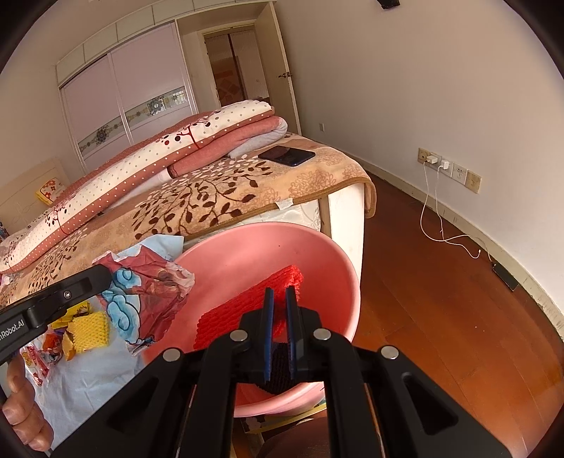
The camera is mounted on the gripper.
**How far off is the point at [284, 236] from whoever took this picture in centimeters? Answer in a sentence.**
It's 27.1 cm away.

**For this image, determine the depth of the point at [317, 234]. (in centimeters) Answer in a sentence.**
The camera is 23.0 cm from the point at [317, 234].

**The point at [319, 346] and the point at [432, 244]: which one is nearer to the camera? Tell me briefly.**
Going with the point at [319, 346].

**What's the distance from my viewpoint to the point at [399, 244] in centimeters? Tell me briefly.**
88.0 cm, roughly.

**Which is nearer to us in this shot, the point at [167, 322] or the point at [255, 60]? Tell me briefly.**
the point at [167, 322]

